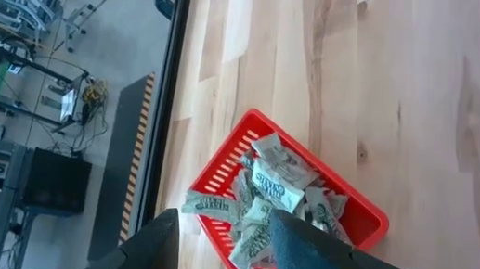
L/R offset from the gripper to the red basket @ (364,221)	4.6in right
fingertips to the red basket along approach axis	4.2in
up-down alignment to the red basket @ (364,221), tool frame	2.4in down
